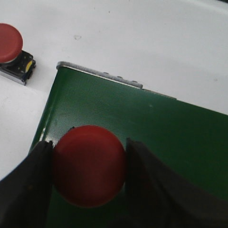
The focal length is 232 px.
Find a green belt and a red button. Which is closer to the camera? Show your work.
Green belt: pixel (163, 138), depth ≈ 20.3 cm
Red button: pixel (88, 166), depth ≈ 11.5 cm
Depths: 11.5 < 20.3
Answer: red button
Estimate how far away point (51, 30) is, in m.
0.295
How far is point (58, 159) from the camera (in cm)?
11.7
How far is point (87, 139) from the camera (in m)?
0.118
